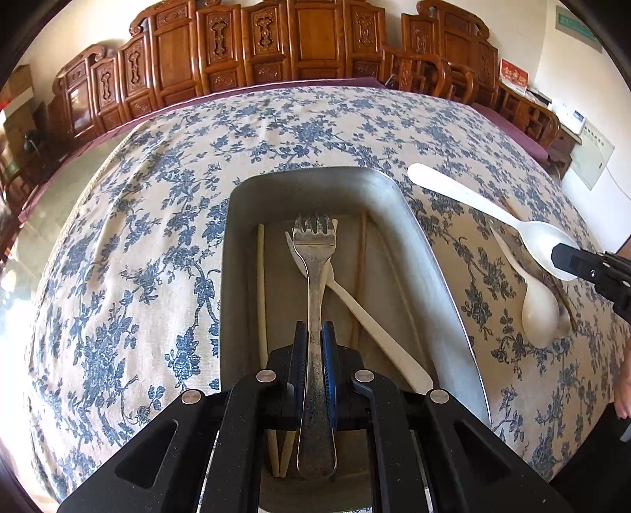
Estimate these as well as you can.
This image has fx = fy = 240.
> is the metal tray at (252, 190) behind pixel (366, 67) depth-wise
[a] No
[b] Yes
a
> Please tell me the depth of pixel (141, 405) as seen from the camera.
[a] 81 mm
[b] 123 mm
b
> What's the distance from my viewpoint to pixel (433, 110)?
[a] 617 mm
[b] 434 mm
b
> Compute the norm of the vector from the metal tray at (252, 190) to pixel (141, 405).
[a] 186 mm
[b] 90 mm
a
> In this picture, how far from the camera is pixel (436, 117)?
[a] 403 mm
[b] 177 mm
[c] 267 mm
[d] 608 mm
a
